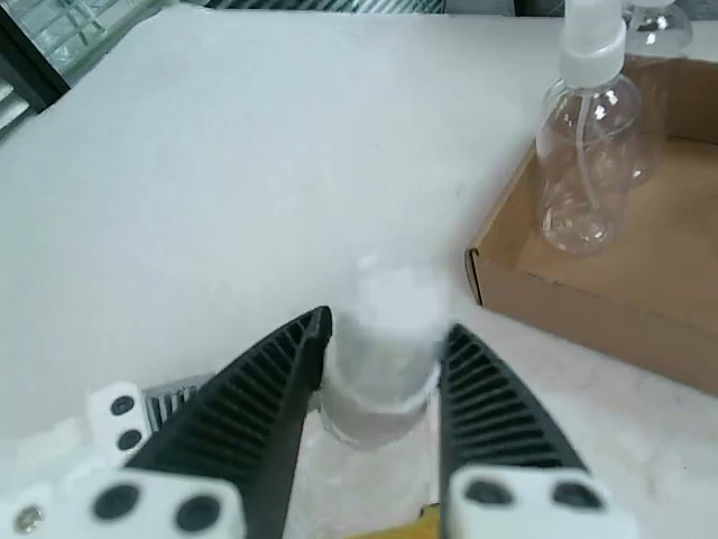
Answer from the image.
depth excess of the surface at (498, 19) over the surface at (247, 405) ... 0.394m.
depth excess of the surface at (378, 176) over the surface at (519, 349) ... 0.125m.
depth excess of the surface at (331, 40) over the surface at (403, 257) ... 0.228m.
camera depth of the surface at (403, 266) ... 0.334m.
